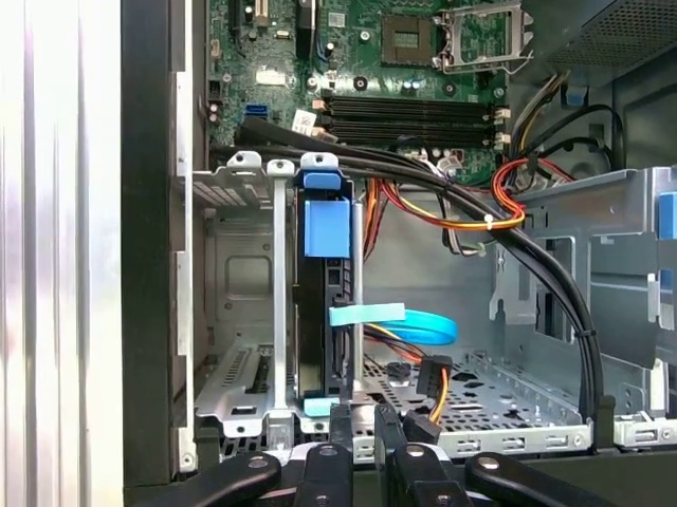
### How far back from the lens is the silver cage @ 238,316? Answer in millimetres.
Along the camera's viewing axis, the silver cage @ 238,316 is 341 millimetres out.

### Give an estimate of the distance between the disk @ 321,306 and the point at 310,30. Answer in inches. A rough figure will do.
Measured in 3D, the distance from the disk @ 321,306 to the point at 310,30 is 7 inches.

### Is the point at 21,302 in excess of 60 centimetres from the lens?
Nope.

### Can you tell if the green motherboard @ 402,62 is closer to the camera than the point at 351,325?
Nope.

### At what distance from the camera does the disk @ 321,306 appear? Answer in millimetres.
The disk @ 321,306 is at a depth of 200 millimetres.

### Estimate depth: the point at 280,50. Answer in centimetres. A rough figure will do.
The point at 280,50 is at a depth of 33 centimetres.

